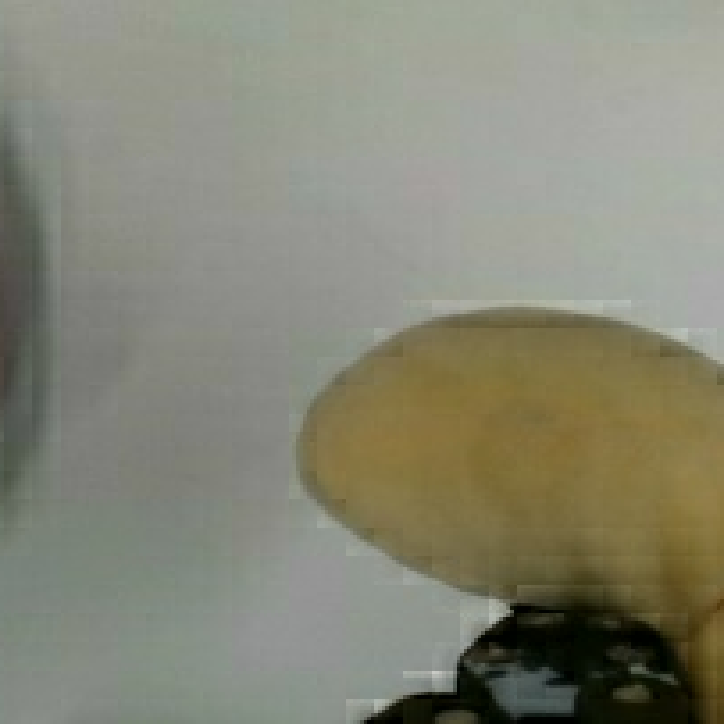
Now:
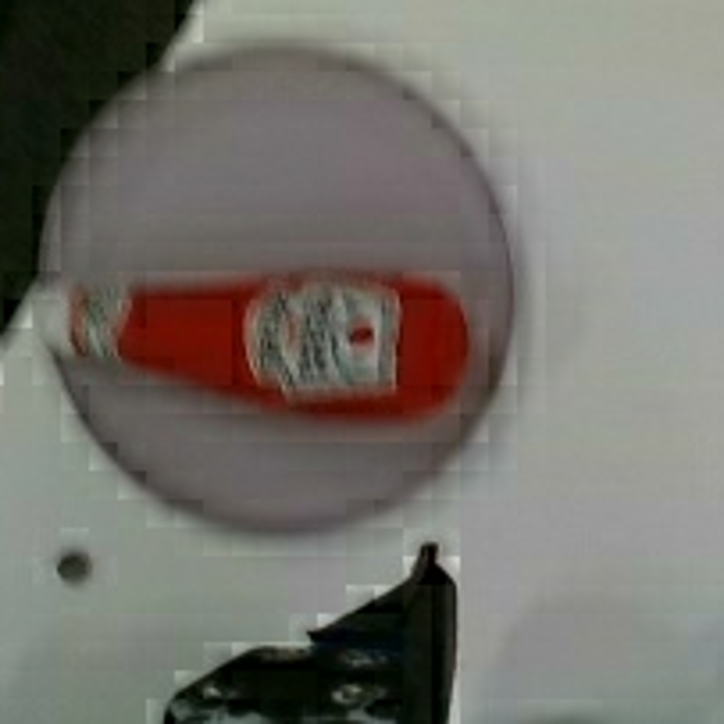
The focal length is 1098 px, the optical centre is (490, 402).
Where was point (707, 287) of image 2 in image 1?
out of view
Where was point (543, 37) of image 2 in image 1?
out of view
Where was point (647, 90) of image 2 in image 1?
out of view
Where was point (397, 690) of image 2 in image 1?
on the gripper
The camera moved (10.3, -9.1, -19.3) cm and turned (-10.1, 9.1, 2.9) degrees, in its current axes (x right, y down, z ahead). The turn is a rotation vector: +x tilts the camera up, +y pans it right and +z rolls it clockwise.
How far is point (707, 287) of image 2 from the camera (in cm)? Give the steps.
In image 1: out of view, so can't triangulate
Depth by eye ≈ 54.0 cm
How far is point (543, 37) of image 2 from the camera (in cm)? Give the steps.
In image 1: out of view, so can't triangulate
Depth by eye ≈ 52.8 cm
